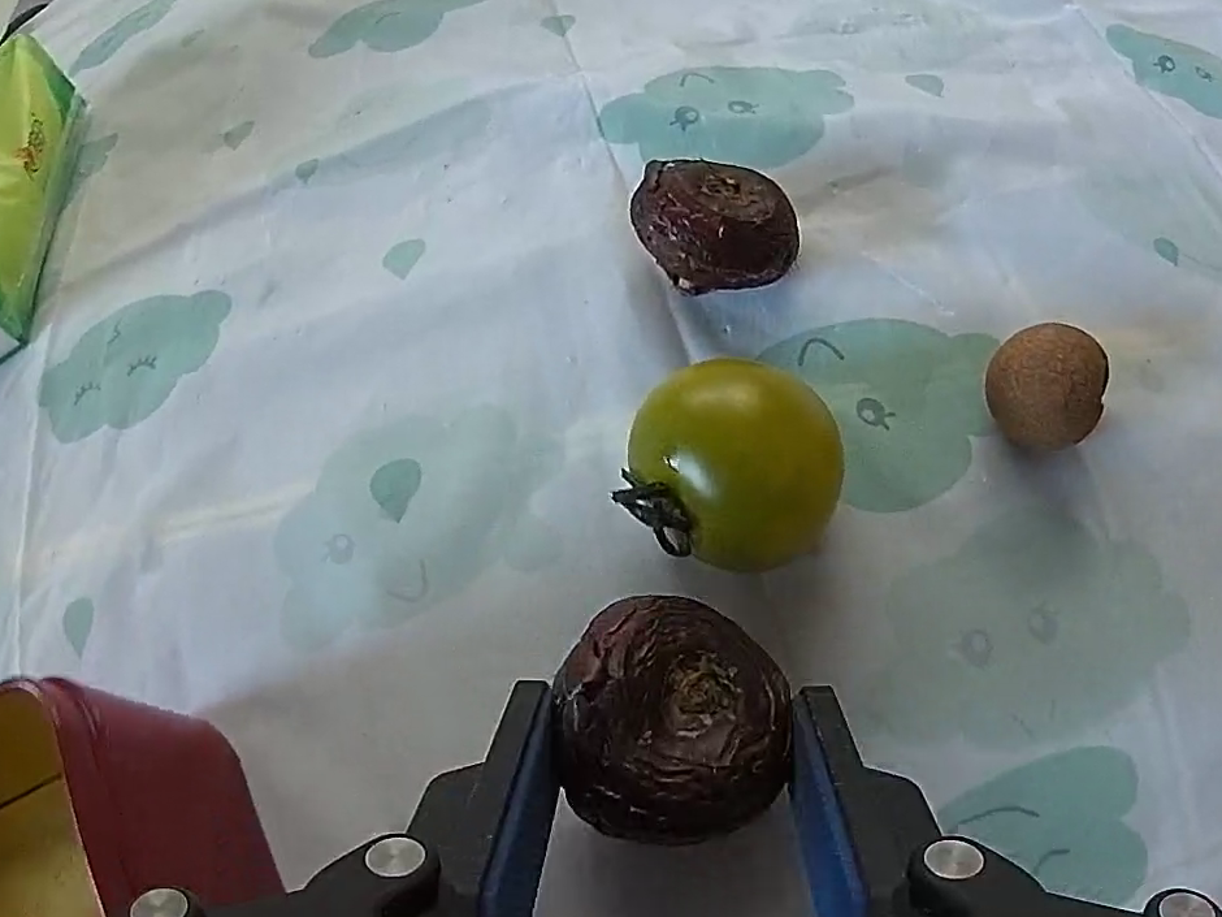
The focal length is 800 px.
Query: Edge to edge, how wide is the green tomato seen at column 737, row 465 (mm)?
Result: I'd say 36 millimeters.
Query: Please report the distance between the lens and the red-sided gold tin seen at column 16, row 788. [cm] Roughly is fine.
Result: Close to 13 centimeters.
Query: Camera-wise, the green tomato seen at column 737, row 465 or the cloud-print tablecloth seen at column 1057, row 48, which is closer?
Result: It's the green tomato.
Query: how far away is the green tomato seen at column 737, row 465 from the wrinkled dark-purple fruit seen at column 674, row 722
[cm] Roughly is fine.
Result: Around 4 centimeters.
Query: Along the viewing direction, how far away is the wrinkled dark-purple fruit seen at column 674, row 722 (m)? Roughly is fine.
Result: Roughly 0.10 meters from the viewpoint.
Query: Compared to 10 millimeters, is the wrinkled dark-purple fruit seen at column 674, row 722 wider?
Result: Yes.
